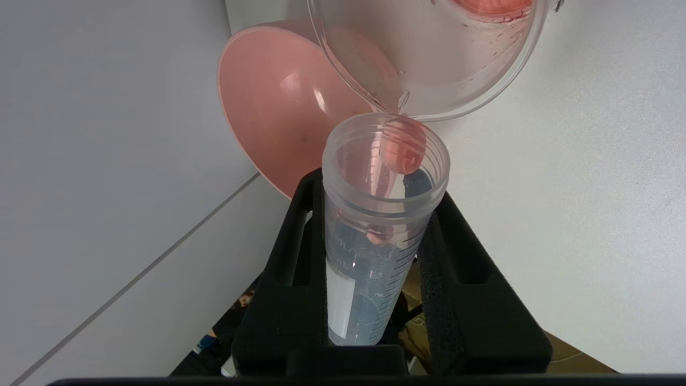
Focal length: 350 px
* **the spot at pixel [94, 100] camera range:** 24.5 cm
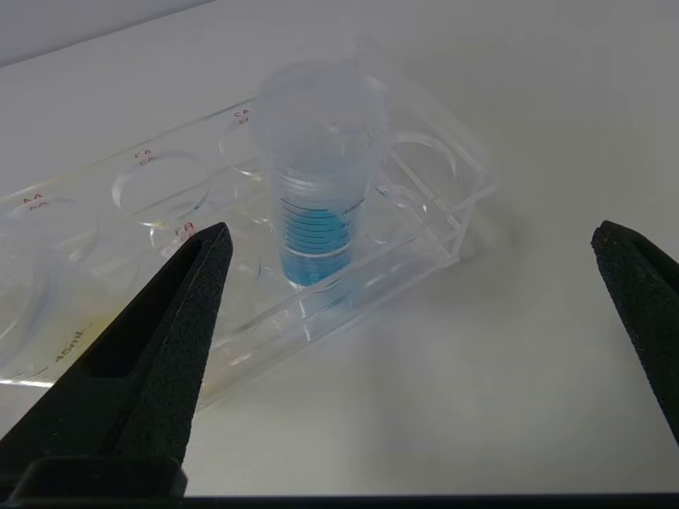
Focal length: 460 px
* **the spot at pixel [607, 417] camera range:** 18.3 cm
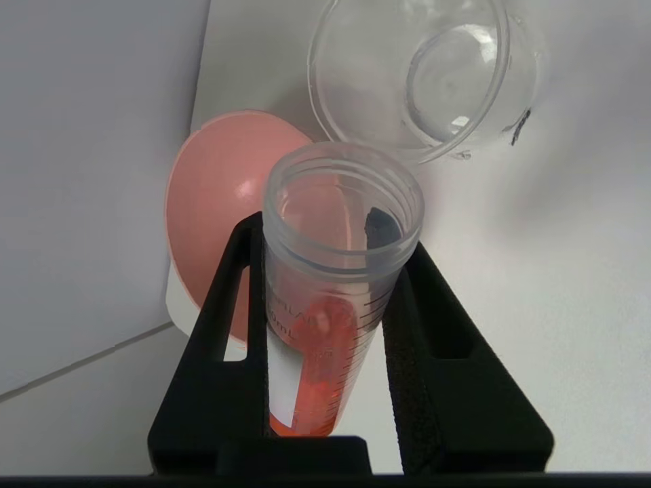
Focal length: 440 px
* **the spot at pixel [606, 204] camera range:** 24.1 cm
